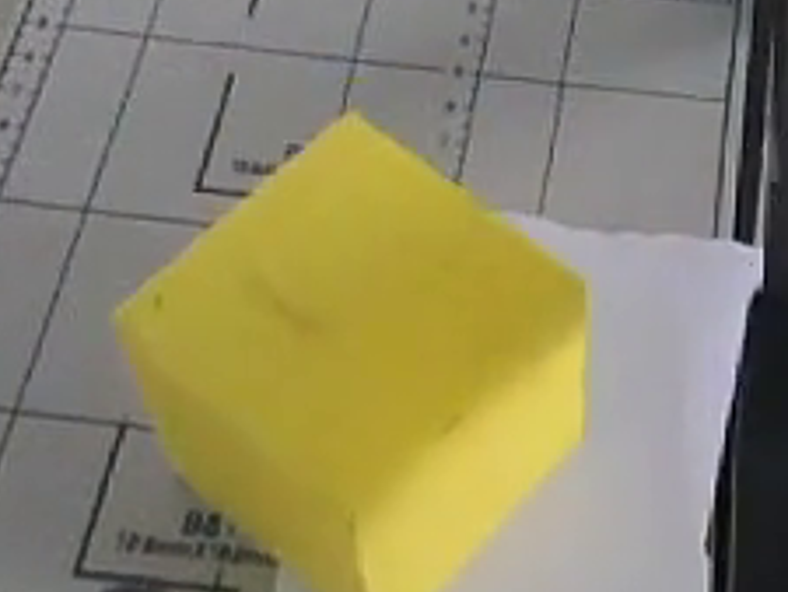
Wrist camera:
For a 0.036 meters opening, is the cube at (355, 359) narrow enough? Nope
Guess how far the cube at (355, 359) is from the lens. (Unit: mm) 302 millimeters
